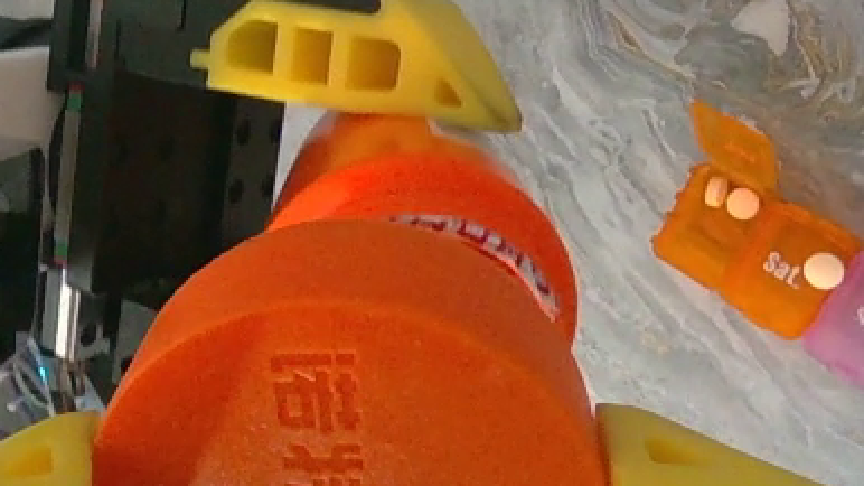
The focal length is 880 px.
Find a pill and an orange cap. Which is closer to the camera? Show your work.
Pill: at (824, 267), depth ≈ 27.3 cm
Orange cap: at (348, 475), depth ≈ 7.5 cm
Comparison: 7.5 < 27.3
Closer to the camera: orange cap
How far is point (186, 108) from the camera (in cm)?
20.9
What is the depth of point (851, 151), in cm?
29.4
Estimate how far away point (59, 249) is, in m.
0.20
